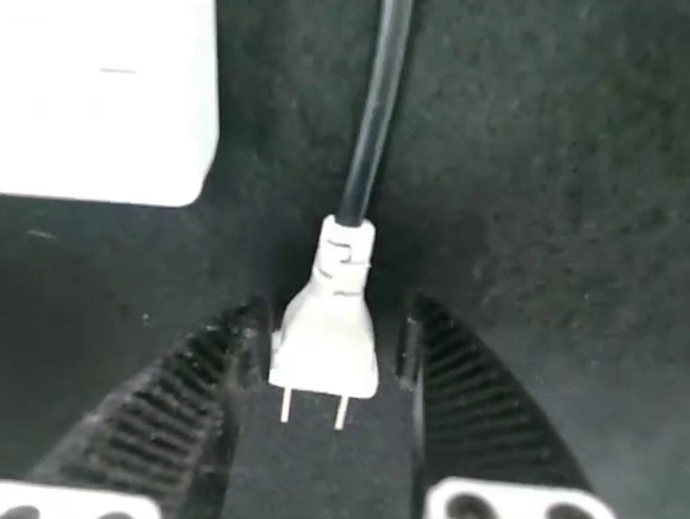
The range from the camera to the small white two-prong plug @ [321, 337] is 118 millimeters.
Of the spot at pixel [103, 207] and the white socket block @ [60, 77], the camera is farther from the spot at pixel [103, 207].
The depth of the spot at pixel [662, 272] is 125 millimeters.
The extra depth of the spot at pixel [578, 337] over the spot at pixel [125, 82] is 62 millimeters.
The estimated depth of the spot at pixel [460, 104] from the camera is 99 millimeters.
